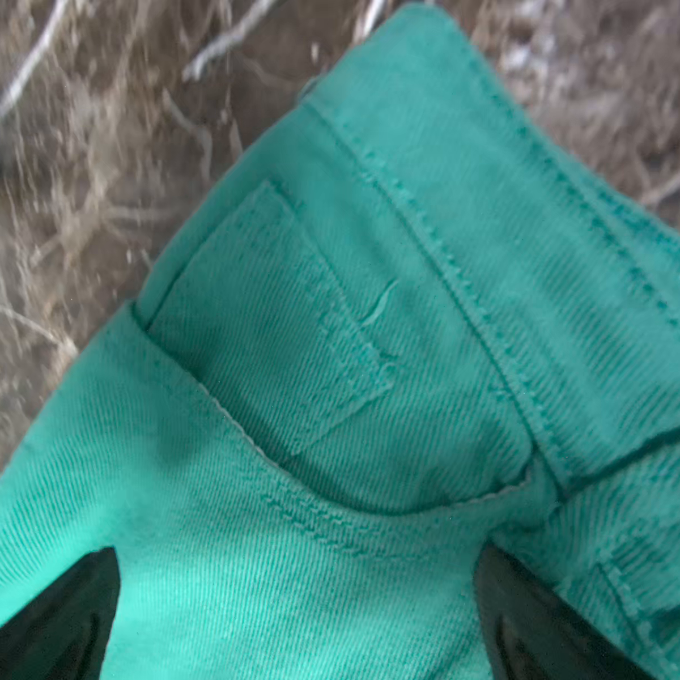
| width of the sewn patch pocket at <254, 322> | 6 cm |
| line length the sewn patch pocket at <254, 322> to the cloth at <424, 355> | 5 cm |
